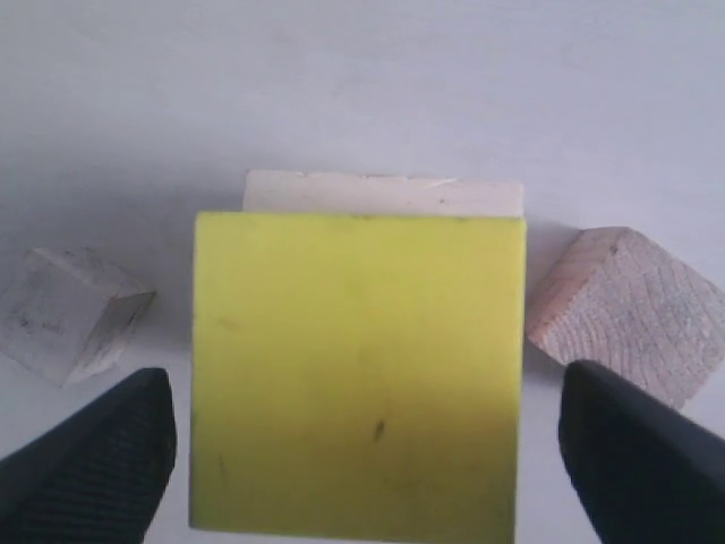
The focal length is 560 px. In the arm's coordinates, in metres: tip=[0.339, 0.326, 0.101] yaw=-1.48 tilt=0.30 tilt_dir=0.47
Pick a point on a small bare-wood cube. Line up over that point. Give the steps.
Small bare-wood cube: at (620, 305)
Spot straight below the gripper: (367, 406)
Error right in the picture: about 0.076 m
Error up in the picture: about 0.013 m
Picture right, in the arm's axes = (cos(yaw), sin(yaw)) = (cos(-1.48), sin(-1.48)) = (0.091, -0.996)
Picture up, in the arm's axes = (-sin(yaw), cos(yaw)) = (0.996, 0.091)
Move = error right * picture right + error up * picture up = 0.076 * (0.091, -0.996) + 0.013 * (0.996, 0.091) = (0.020, -0.075) m
Goal = tip + move = (0.339, 0.326) + (0.020, -0.075) = (0.359, 0.251) m
Length of the move = sqrt(0.020^2 + (-0.075)^2) = 0.078 m
Lined up to begin with (within 0.02 m)? 0.078 >= 0.02, so no
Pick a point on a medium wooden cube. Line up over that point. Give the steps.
Medium wooden cube: at (71, 308)
Spot straight below the gripper: (367, 406)
Error right in the picture: about -0.119 m
Error up in the picture: about 0.002 m
Picture right, in the arm's axes = (cos(yaw), sin(yaw)) = (cos(-1.48), sin(-1.48)) = (0.091, -0.996)
Picture up, in the arm's axes = (-sin(yaw), cos(yaw)) = (0.996, 0.091)
Move = error right * picture right + error up * picture up = -0.119 * (0.091, -0.996) + 0.002 * (0.996, 0.091) = (-0.009, 0.119) m
Goal = tip + move = (0.339, 0.326) + (-0.009, 0.119) = (0.330, 0.445) m
Length of the move = sqrt((-0.009)^2 + 0.119^2) = 0.119 m
Lined up to begin with (within 0.02 m)? 0.119 >= 0.02, so no
